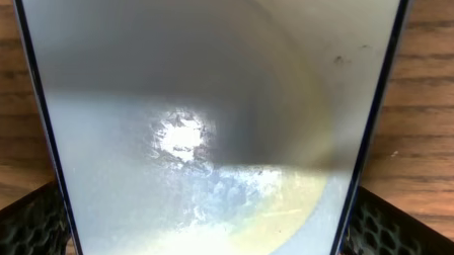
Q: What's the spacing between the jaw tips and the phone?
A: ~57 mm.
